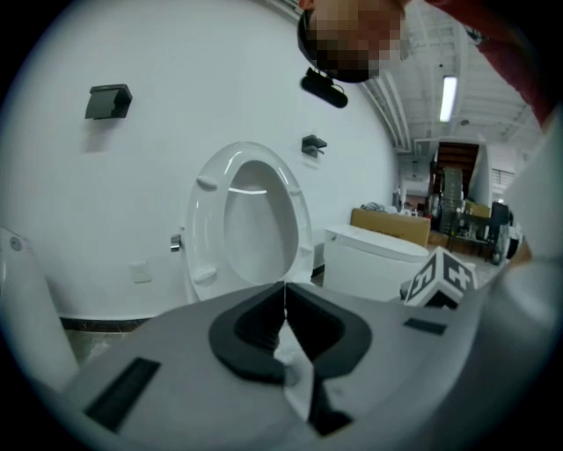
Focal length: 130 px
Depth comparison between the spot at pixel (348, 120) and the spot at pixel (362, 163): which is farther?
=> the spot at pixel (362, 163)
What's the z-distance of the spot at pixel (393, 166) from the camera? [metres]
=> around 2.318 metres
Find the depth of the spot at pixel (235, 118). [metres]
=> around 0.517 metres
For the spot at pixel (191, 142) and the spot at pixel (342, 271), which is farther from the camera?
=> the spot at pixel (342, 271)
